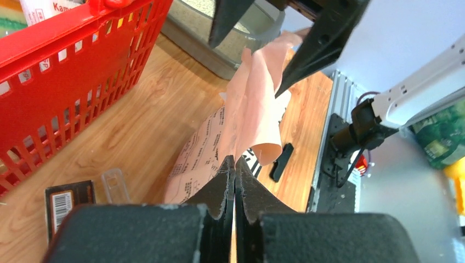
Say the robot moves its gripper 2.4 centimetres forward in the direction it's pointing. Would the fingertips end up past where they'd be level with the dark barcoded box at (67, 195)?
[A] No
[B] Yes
A
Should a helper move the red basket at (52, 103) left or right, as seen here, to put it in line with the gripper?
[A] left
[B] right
B
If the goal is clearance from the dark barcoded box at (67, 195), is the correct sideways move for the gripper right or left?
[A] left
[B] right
B
